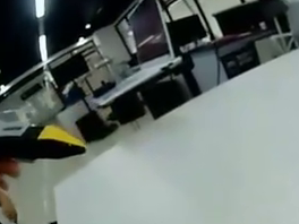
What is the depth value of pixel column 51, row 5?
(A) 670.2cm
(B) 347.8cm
B
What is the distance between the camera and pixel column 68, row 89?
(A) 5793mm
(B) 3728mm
B
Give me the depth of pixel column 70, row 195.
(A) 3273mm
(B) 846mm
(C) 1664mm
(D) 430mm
D
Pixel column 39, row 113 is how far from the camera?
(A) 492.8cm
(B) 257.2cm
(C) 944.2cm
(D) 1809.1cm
A
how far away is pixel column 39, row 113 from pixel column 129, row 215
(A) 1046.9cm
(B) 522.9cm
B
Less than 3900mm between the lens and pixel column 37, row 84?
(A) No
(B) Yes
A
